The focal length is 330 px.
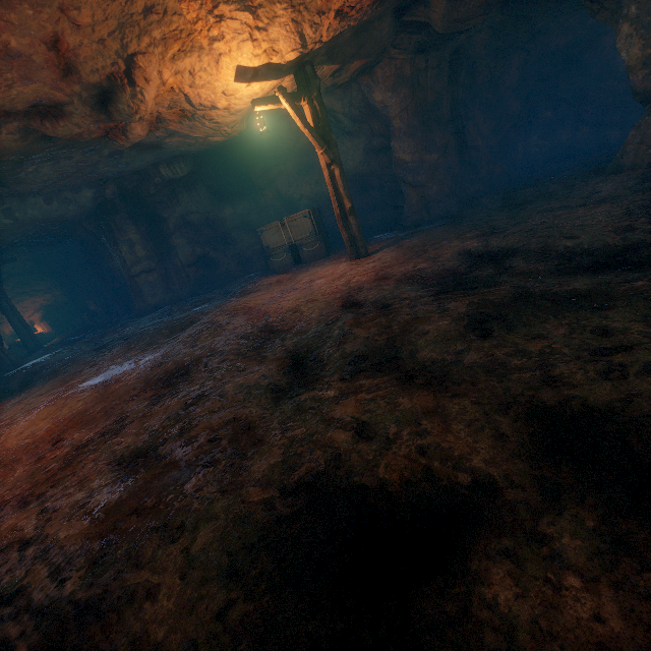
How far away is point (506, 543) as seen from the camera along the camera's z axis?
53.6 inches

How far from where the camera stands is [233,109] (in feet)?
27.1

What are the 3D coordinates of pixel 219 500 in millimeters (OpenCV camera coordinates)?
(-700, 1156, 2145)

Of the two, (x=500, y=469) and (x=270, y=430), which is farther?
(x=270, y=430)

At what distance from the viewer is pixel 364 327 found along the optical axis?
393 centimetres

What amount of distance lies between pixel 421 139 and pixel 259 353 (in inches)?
383

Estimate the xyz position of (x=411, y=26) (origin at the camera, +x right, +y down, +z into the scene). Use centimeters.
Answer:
(225, -783, 854)

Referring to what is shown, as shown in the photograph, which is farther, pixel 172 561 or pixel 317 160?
pixel 317 160

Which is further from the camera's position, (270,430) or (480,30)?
(480,30)

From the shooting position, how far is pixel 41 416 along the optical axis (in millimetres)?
4918

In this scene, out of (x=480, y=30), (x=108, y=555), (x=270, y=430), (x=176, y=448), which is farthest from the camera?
(x=480, y=30)

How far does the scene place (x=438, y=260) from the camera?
238 inches

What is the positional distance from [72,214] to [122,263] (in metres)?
2.32

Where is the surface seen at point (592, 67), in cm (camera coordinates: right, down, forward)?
(1030, -995, 1255)

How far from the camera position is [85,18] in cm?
492

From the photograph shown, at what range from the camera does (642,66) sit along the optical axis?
6547 millimetres

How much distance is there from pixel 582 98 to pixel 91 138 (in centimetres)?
1785

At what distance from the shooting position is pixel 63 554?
2.07 meters

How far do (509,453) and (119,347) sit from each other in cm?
868

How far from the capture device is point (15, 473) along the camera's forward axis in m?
3.62

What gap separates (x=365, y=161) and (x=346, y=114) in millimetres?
1865

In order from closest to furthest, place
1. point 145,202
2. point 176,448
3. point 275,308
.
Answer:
point 176,448, point 275,308, point 145,202

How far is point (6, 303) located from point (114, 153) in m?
9.85
